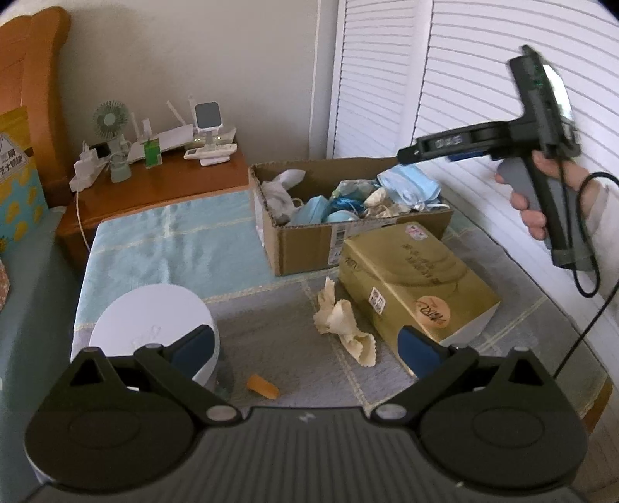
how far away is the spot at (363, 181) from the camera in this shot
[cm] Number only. 36.2
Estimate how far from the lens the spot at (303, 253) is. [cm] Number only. 29.2
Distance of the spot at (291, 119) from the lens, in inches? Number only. 35.9
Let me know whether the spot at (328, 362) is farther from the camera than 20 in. No.
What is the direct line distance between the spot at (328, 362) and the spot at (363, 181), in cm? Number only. 23.5
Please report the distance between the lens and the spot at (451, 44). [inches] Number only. 13.6
